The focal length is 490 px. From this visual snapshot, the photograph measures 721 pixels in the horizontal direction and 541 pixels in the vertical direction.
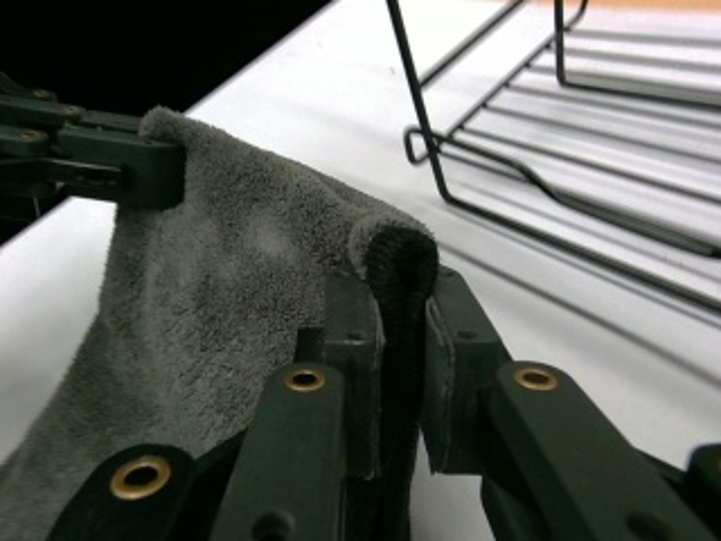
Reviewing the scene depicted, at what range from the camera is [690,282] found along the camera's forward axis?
0.609 ft

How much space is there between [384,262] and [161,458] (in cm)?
5.4

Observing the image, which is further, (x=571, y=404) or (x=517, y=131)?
(x=517, y=131)

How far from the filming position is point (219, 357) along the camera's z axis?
0.160m

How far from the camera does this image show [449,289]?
9.6cm

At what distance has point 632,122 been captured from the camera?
0.248 m

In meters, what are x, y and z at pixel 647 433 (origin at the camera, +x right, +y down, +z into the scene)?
(0.092, 0.052, 0.158)

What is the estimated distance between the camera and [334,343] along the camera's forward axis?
0.244 ft

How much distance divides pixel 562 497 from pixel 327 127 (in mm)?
314

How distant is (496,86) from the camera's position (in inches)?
11.38

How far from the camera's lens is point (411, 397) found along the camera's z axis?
0.093 meters

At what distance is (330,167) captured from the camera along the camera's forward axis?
0.998 ft

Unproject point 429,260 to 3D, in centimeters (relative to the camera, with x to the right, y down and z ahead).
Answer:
(1.3, -0.2, 9.7)

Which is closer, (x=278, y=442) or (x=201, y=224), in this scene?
(x=278, y=442)

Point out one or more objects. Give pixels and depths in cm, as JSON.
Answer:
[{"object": "rack", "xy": [634, 170], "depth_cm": 22.8}, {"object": "cloth", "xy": [197, 282], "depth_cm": 16.8}]

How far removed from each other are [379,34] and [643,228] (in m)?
0.283

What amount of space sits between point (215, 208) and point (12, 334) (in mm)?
222

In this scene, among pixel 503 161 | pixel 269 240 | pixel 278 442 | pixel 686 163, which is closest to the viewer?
pixel 278 442
